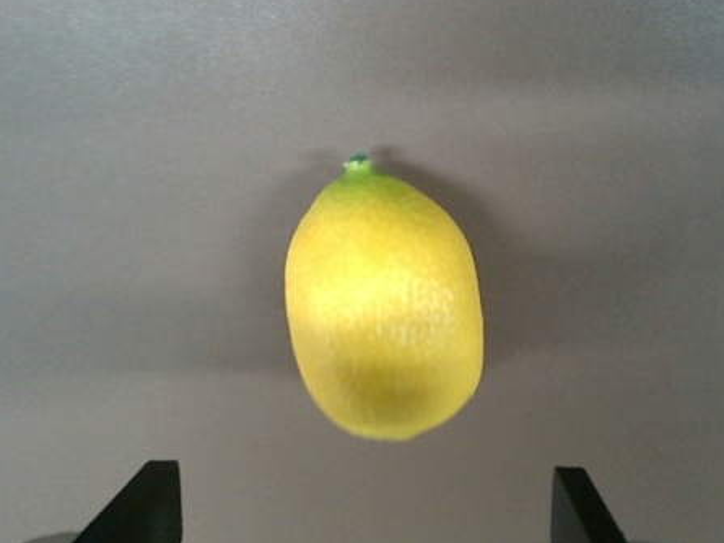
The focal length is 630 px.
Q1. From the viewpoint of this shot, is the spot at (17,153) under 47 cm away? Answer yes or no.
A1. yes

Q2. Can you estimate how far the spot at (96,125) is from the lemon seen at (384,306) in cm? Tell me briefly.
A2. About 12.3 cm apart.

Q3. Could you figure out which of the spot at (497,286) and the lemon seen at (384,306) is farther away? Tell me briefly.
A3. The farther one is the spot at (497,286).

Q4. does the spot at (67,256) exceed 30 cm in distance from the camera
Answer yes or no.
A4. no

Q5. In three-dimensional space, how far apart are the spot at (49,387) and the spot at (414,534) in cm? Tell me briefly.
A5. Looks like 16.6 cm.

